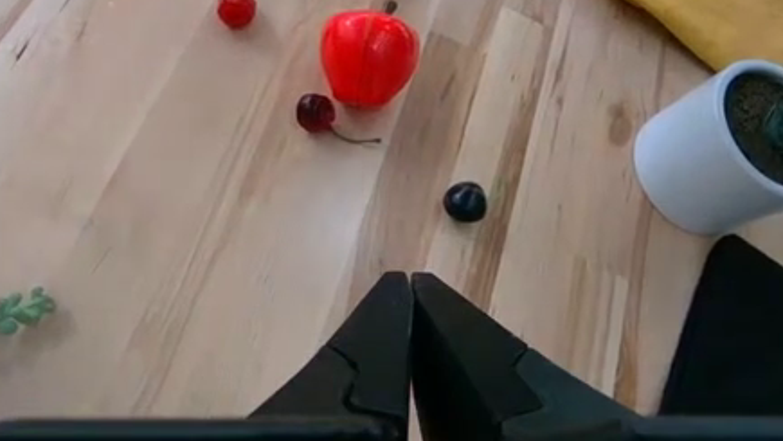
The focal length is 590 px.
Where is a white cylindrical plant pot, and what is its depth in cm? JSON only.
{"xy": [708, 188], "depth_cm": 35.9}
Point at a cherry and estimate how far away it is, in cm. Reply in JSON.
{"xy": [315, 107], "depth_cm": 33.5}
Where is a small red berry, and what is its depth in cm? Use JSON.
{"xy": [236, 4], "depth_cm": 34.5}
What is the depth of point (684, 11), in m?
0.446
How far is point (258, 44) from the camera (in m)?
0.361
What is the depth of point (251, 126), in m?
0.341
